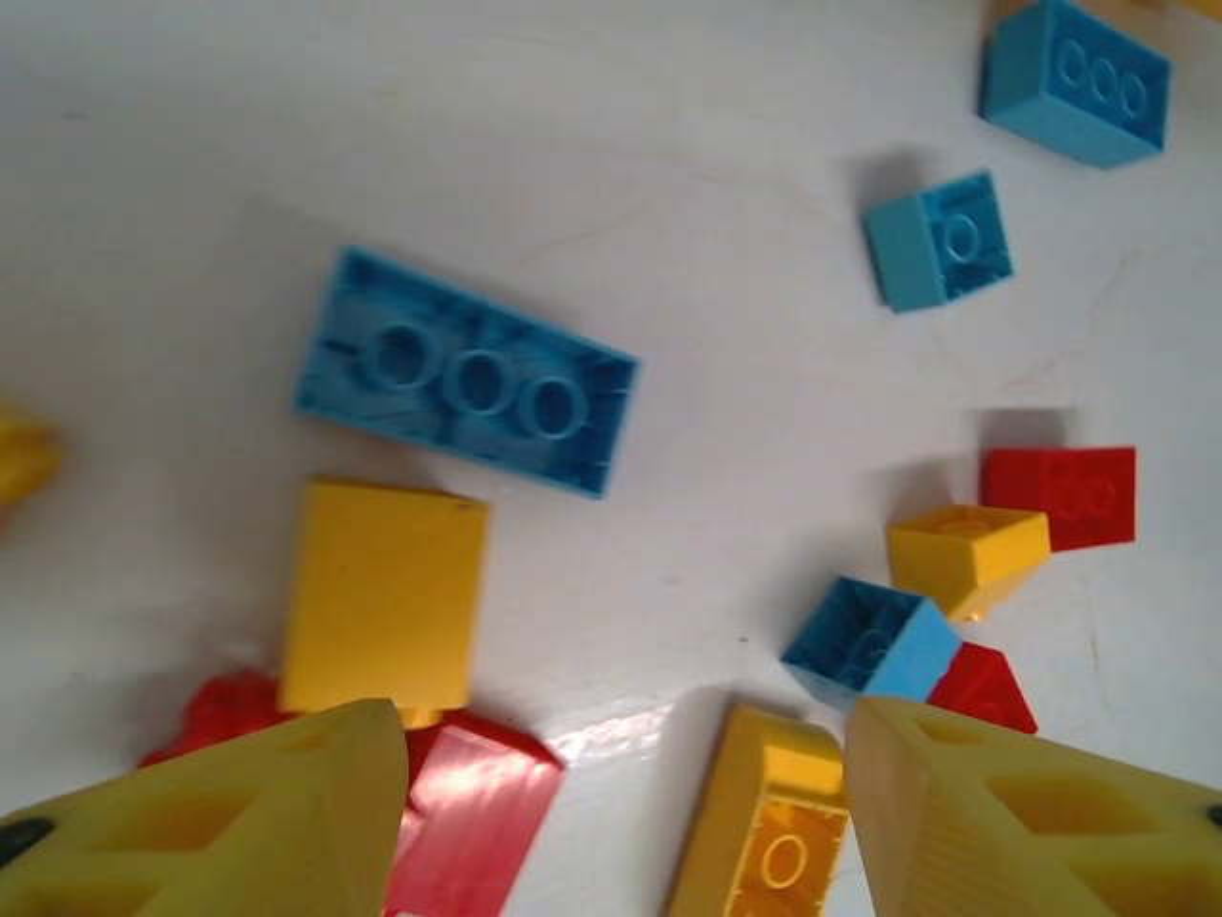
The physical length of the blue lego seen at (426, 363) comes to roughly 6 centimeters.
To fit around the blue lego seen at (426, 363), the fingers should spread 3 centimeters.
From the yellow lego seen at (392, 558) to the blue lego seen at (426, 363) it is 4 centimeters.
